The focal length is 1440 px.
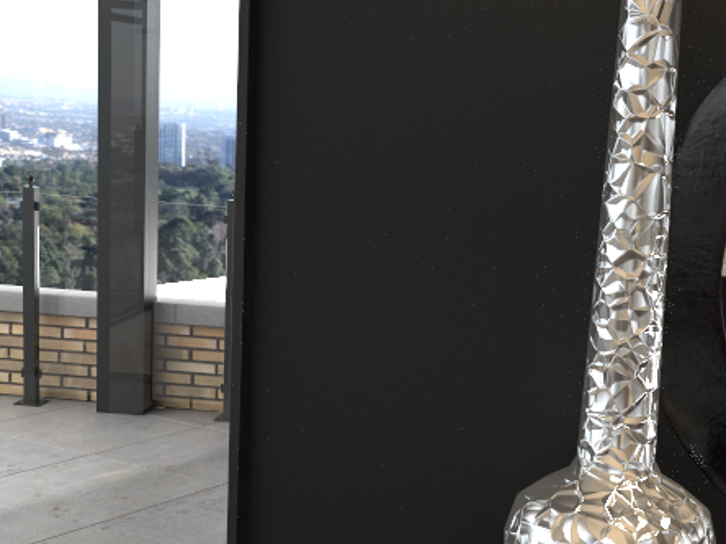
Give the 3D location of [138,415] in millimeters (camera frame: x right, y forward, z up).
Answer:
(-431, 2829, -280)

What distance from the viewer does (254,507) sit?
281cm

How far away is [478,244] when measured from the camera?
266cm

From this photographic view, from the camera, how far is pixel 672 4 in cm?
215

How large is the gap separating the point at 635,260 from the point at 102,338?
1126 millimetres

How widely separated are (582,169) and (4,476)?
1284 mm

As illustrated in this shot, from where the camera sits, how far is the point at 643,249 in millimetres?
2177

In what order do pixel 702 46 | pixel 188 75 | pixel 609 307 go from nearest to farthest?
pixel 609 307 → pixel 702 46 → pixel 188 75

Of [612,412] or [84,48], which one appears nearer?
[612,412]

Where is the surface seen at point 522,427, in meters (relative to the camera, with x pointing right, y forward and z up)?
(0.30, 2.67, -0.29)

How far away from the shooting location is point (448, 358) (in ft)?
8.82

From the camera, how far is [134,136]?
276 centimetres

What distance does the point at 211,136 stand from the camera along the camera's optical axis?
8.97ft

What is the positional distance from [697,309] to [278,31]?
35.8 inches

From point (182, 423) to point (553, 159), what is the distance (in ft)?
2.87

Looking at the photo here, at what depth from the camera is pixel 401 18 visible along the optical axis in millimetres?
2639

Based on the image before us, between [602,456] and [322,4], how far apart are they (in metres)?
0.99

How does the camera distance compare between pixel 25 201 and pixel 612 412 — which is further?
pixel 25 201

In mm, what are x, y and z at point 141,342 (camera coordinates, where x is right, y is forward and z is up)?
(-420, 2810, -137)

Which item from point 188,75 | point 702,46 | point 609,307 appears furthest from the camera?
point 188,75

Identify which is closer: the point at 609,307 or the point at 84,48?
the point at 609,307

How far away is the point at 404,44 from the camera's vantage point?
8.67ft

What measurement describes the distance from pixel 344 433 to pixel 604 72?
0.83m
